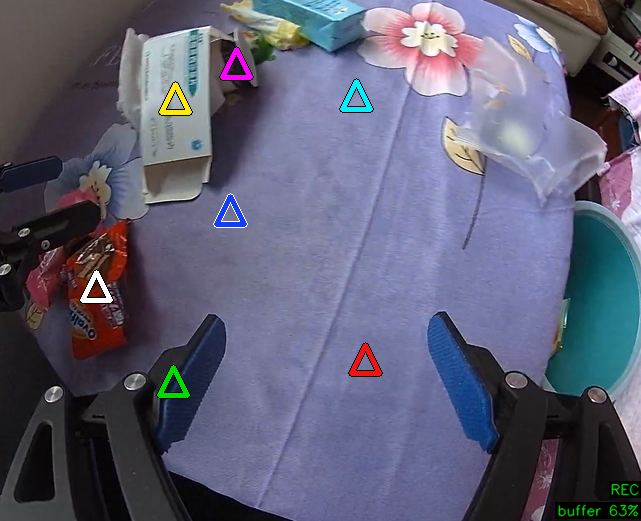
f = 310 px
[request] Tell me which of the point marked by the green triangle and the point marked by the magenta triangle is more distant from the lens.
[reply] point marked by the magenta triangle
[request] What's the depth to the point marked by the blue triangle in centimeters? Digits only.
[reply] 22.1
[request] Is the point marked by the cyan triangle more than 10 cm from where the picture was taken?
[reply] yep
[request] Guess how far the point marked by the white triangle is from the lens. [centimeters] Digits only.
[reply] 17.4
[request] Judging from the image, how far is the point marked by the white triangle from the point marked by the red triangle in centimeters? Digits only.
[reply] 18.8
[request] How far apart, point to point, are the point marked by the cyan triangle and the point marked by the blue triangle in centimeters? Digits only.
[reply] 14.2
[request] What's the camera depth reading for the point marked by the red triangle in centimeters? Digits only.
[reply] 19.1
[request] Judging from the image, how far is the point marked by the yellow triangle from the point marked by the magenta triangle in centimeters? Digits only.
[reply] 5.7
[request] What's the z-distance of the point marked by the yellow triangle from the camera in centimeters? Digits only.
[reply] 19.2
